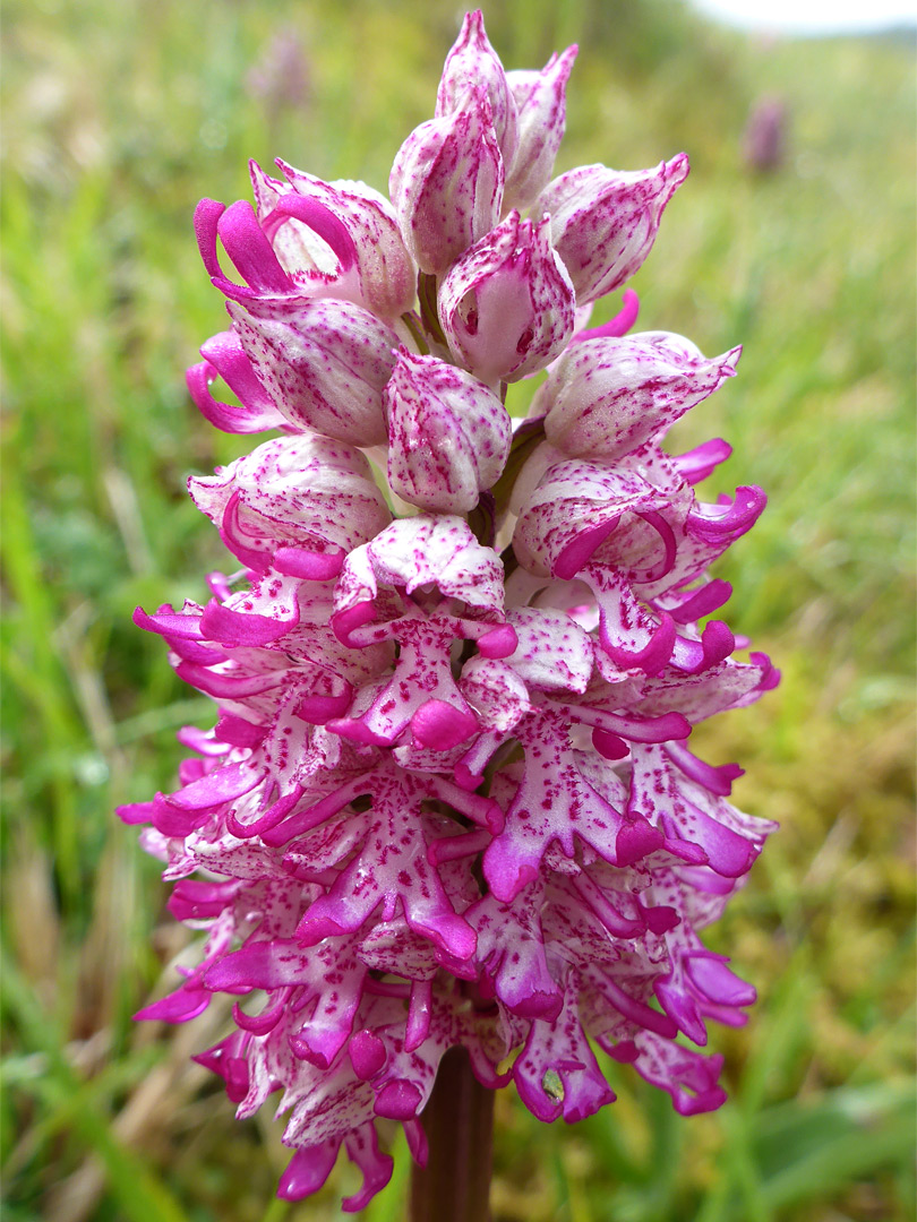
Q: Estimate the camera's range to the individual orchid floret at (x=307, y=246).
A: 9.4 centimetres
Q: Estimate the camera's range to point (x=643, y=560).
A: 9.1 centimetres
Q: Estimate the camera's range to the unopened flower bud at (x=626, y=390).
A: 9.0 centimetres
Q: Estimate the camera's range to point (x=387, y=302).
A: 9.3 centimetres
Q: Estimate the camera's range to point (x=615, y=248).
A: 9.3 centimetres
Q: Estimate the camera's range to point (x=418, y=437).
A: 8.5 centimetres
